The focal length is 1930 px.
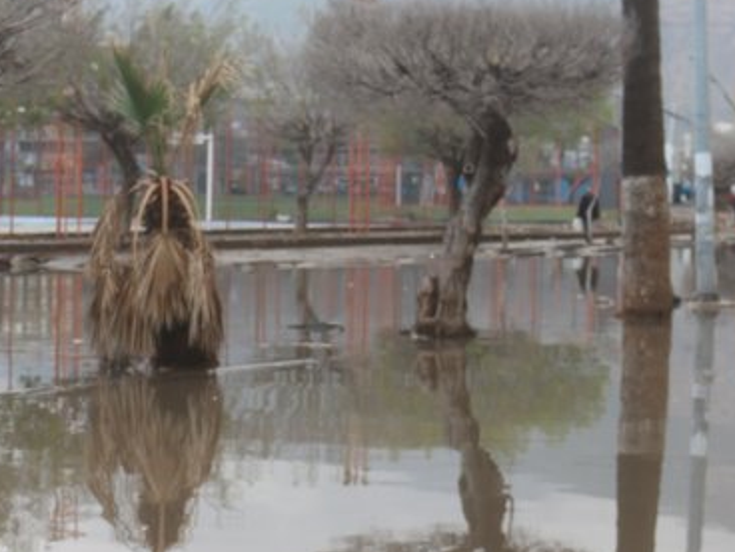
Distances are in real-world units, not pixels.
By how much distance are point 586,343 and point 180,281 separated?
578 cm

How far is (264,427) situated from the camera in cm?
1344

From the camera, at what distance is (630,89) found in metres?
22.5

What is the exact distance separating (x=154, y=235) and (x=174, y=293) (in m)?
0.52

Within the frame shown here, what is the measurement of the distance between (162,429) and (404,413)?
6.54 ft

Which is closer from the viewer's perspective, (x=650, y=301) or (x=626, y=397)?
(x=626, y=397)

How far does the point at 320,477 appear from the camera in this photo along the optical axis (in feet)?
36.9

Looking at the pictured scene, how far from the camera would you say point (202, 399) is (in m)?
15.0

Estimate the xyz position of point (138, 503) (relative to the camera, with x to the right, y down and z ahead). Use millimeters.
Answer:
(-1221, 1210, 10314)

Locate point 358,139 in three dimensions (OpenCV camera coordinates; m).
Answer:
(-0.26, -4.01, 56.50)

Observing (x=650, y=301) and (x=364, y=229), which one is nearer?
(x=650, y=301)

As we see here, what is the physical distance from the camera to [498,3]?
21171 mm

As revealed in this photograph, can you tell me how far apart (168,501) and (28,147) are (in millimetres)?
51677

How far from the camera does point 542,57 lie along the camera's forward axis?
2049 cm

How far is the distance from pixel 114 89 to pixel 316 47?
5.15 m

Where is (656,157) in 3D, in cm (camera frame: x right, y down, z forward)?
(342, -141, 2290)

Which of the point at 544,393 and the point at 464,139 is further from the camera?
the point at 464,139

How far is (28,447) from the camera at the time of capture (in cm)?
1232

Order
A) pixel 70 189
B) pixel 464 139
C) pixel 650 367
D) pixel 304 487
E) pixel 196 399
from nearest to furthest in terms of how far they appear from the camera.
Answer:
1. pixel 304 487
2. pixel 196 399
3. pixel 650 367
4. pixel 464 139
5. pixel 70 189

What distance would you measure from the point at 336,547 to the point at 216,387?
677 centimetres

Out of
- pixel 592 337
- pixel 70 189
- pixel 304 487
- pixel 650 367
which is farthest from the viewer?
pixel 70 189

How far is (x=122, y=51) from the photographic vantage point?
1678 cm

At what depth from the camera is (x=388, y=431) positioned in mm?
13307
